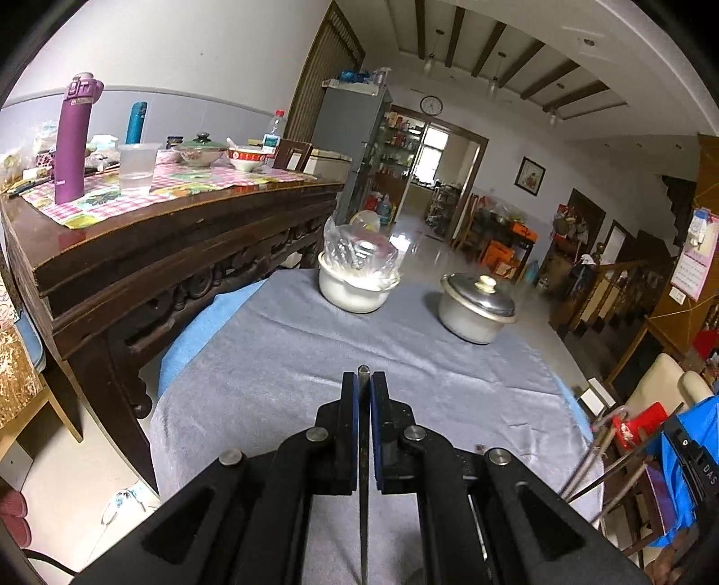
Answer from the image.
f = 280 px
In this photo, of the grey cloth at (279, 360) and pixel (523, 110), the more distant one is pixel (523, 110).
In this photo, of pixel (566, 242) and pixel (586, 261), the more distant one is pixel (566, 242).
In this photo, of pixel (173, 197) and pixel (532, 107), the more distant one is pixel (532, 107).
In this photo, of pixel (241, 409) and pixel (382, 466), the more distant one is pixel (241, 409).
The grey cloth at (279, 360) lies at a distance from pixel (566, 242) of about 5.45 m.
